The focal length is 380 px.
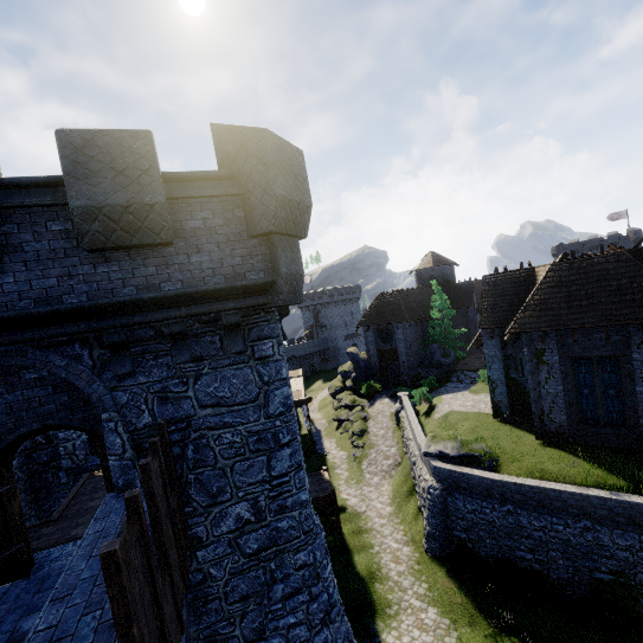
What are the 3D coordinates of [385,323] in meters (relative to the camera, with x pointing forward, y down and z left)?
(41.62, 0.31, -7.10)

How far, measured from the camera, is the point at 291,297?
779cm

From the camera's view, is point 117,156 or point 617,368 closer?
point 117,156

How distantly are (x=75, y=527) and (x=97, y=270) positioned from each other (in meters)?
6.62

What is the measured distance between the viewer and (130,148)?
629 cm

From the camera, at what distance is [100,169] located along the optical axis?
6.15 meters

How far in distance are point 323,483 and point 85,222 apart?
65.2 feet

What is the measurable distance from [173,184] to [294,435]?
5.44 m

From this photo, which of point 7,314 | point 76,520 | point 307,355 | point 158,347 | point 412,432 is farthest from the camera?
point 307,355

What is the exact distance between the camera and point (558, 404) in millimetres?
18301

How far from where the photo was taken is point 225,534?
7518 mm

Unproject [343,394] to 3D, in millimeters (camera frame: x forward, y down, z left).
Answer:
(43254, 8486, -2630)

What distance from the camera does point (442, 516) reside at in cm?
1816

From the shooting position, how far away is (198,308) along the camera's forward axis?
7.08 meters

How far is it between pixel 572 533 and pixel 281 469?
1339 cm

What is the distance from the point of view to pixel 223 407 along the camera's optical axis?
24.8 ft

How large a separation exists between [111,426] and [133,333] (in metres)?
1.70

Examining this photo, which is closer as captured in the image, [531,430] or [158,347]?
[158,347]

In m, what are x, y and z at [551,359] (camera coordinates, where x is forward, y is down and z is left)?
(18.28, 1.89, -11.37)

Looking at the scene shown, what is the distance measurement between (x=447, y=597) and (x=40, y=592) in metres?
16.2

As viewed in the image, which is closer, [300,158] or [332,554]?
[300,158]

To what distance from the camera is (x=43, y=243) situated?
6.32 m

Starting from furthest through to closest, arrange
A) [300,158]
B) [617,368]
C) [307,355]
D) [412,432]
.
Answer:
1. [307,355]
2. [412,432]
3. [617,368]
4. [300,158]
